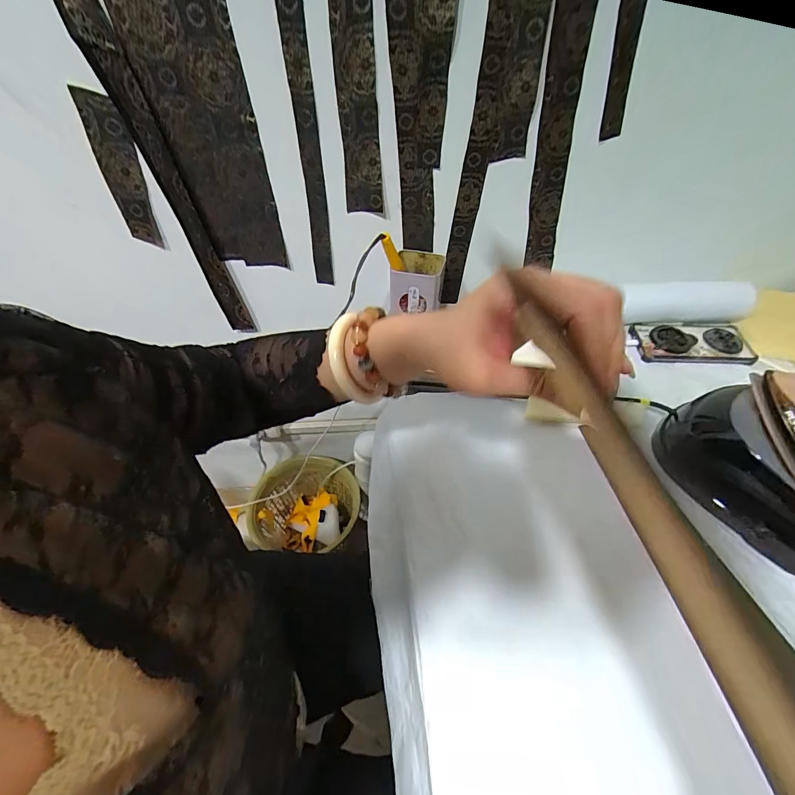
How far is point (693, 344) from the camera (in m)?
0.59
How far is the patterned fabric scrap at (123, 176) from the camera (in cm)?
48.9
